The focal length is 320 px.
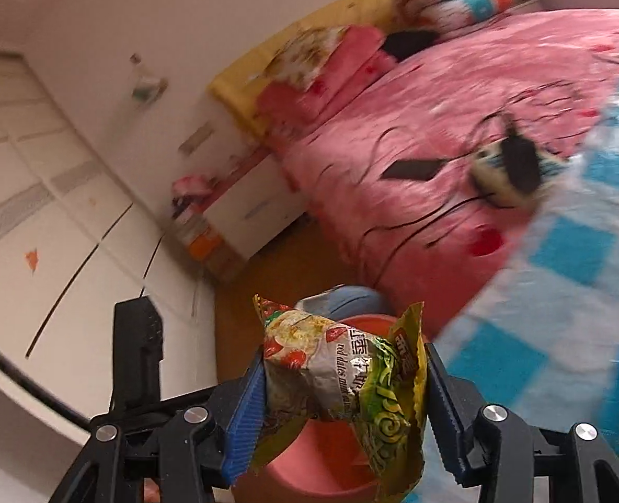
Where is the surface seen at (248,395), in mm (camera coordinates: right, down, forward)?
(-19, 41, 87)

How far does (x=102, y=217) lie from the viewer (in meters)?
1.486

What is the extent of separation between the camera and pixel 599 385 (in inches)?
4.28

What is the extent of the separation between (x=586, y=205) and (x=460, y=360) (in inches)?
6.66

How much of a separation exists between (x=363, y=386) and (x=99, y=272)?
1.467 m

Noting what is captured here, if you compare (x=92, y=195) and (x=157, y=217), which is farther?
(x=157, y=217)

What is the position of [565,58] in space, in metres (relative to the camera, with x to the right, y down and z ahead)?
(0.673, -0.558, 0.551)

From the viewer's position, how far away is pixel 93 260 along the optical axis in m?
1.215

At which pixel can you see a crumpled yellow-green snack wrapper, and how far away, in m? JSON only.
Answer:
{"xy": [347, 385], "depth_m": 0.090}

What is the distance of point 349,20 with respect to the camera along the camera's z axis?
171.5cm

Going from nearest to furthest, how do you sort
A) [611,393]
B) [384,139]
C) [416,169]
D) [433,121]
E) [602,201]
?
[611,393], [602,201], [416,169], [433,121], [384,139]

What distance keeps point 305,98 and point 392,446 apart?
5.010 feet

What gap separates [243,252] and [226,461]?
6.107 ft

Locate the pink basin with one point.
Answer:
[327,469]

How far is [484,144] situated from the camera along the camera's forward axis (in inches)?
20.75

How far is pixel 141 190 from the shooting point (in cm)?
193.9

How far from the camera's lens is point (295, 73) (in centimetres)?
139.3

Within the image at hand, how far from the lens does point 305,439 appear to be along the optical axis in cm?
37.3
